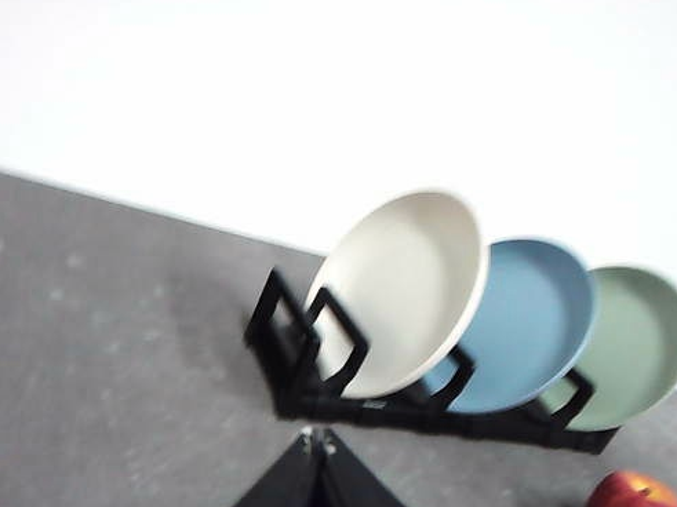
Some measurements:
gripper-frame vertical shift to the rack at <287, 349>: 0.134 metres down
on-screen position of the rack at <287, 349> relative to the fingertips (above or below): above
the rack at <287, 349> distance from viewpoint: 0.530 metres
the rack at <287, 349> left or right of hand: left
